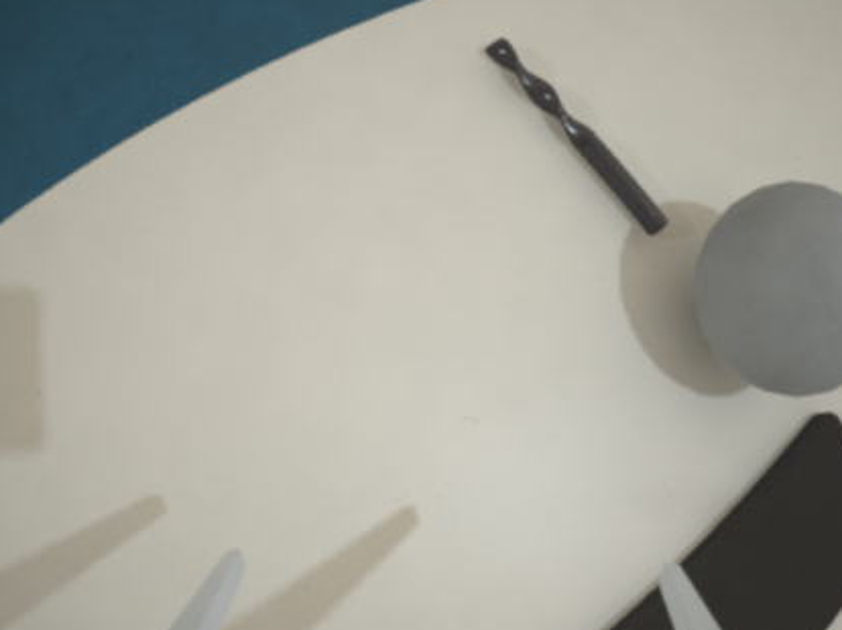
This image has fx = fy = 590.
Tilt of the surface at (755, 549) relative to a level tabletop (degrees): 0 deg
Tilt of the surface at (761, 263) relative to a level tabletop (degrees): 63 deg
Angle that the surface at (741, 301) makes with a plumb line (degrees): 11 deg
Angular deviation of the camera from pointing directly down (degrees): 17 deg
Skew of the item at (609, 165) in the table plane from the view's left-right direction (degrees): 49 deg
